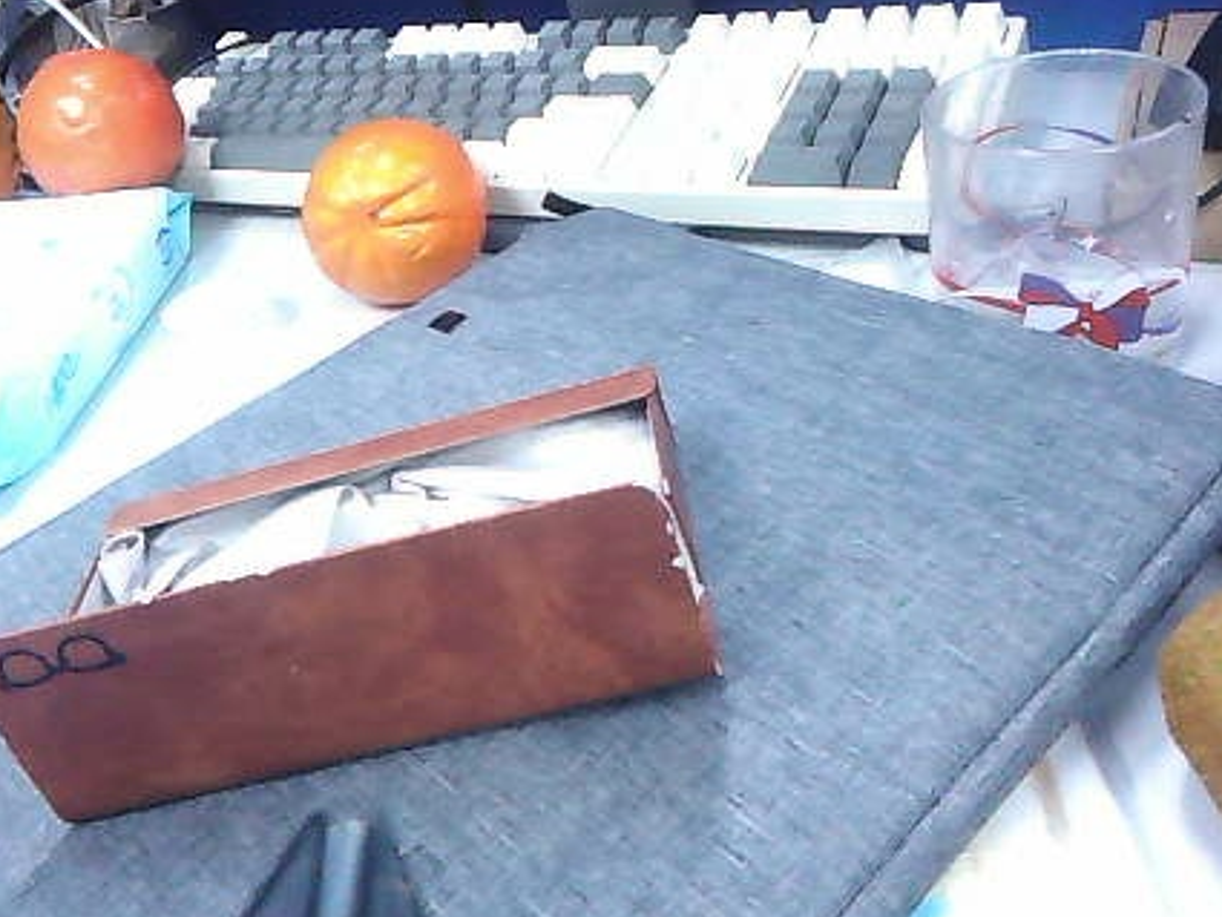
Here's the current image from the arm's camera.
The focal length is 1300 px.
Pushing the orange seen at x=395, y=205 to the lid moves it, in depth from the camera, closer
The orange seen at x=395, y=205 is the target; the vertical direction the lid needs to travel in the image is up.
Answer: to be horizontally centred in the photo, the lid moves right.
